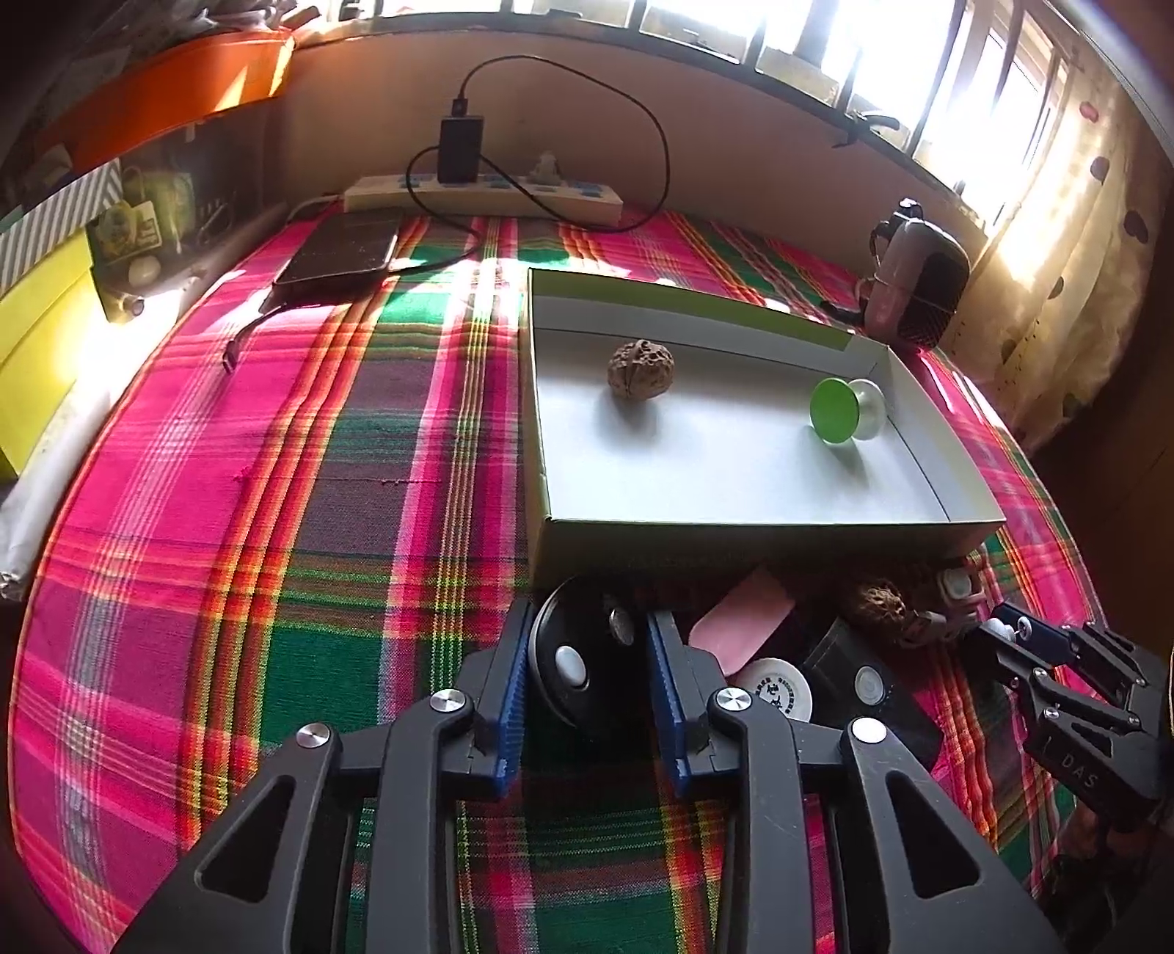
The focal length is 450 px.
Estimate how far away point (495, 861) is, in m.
0.086
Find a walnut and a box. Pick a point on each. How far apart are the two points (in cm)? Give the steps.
Walnut: pixel (642, 365), depth ≈ 18.0 cm
Box: pixel (719, 475), depth ≈ 18.1 cm
Difference in the image plane ≈ 5.5 cm
Depth difference = 18.1 - 18.0 = 0.1 cm
Straight-line distance = sqrt(difference in the image plane^2 + depth difference^2) = sqrt(5.5^2 + 0.1^2) = 5.5 cm
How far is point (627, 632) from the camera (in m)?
0.114
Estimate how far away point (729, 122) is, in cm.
36.4
